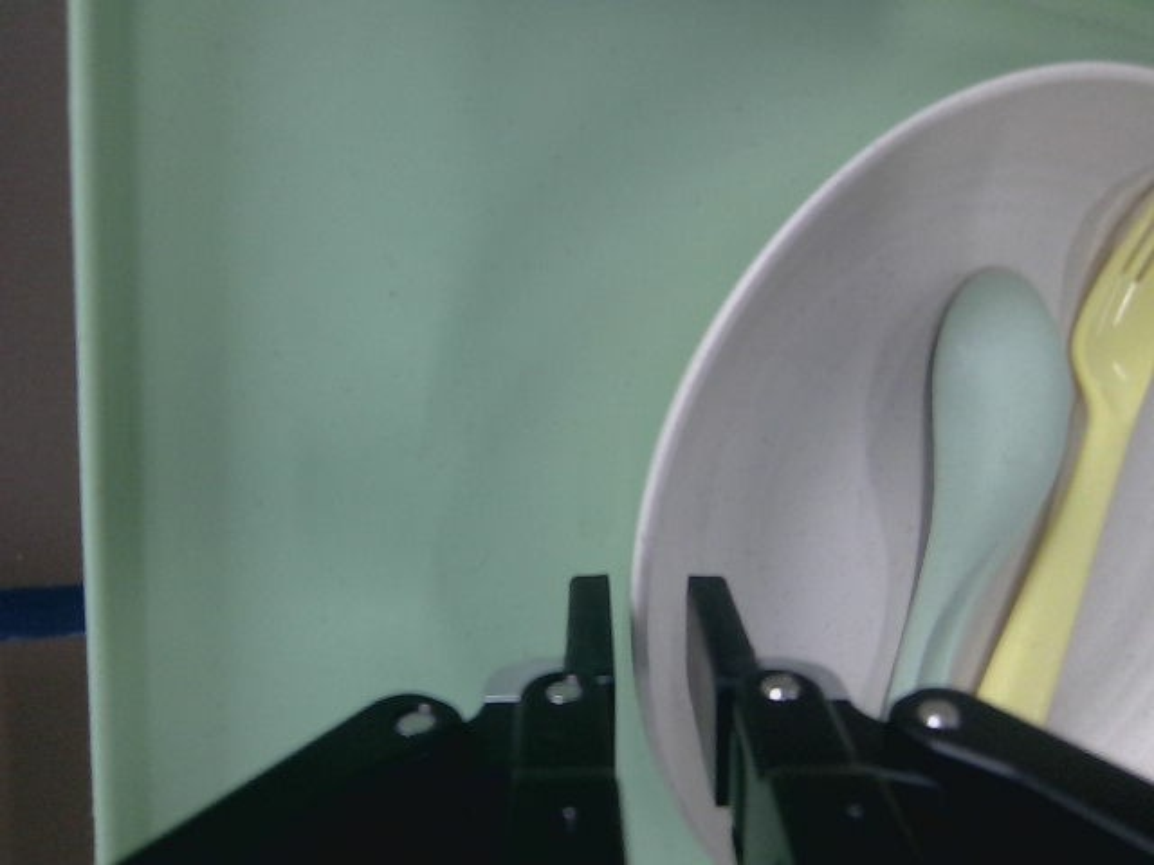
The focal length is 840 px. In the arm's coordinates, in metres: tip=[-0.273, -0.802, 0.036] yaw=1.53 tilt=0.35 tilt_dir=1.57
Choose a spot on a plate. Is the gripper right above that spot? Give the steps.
Plate: at (787, 487)
Spot straight below the gripper: (641, 622)
Error right in the image ≈ 0.036 m
Error up in the image ≈ 0.022 m
Image right, in the arm's axes = (cos(yaw), sin(yaw)) = (cos(1.53), sin(1.53)) = (0.041, 0.999)
Image up, in the arm's axes = (-sin(yaw), cos(yaw)) = (-0.999, 0.041)
Move = error right * image right + error up * image up = 0.036 * (0.041, 0.999) + 0.022 * (-0.999, 0.041) = (-0.021, 0.037) m
Target = tip + move = (-0.273, -0.802) + (-0.021, 0.037) = (-0.294, -0.765) m
Length of the move = sqrt((-0.021)^2 + 0.037^2) = 0.043 m
Lined up (within 0.02 m)? 0.043 >= 0.02, so no
